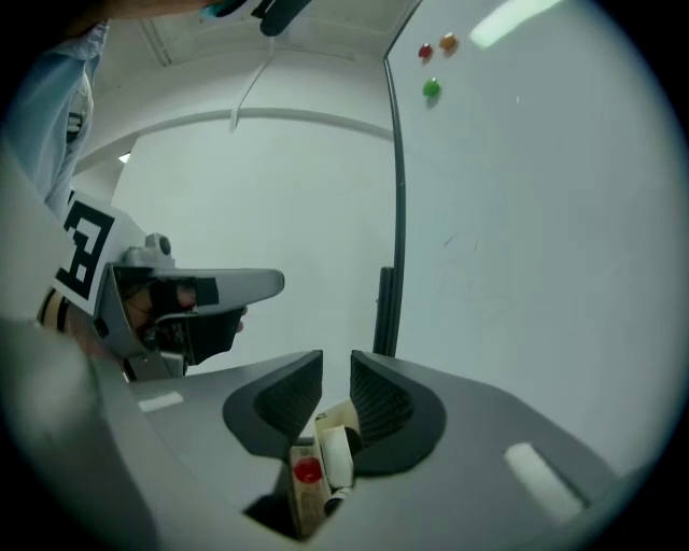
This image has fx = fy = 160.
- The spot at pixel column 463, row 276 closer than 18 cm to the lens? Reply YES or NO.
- YES
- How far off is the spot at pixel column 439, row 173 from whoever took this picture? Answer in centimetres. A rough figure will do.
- Approx. 14 cm
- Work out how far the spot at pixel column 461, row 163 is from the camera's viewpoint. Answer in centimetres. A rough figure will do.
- Approx. 11 cm
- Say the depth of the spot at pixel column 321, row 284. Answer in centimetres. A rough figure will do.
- Approx. 79 cm
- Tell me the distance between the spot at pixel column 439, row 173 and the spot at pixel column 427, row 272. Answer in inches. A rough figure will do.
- Approx. 4 in
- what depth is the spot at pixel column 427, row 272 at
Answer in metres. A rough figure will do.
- Approx. 0.15 m
